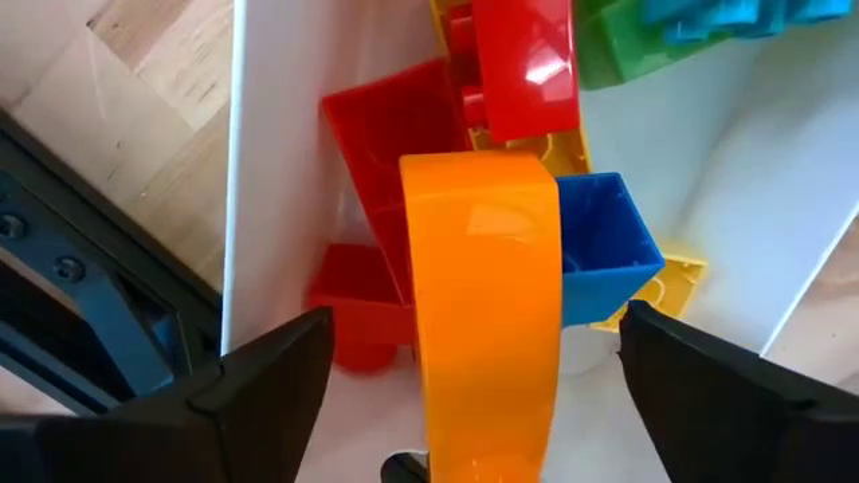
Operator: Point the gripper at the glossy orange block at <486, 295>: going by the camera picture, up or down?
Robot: up
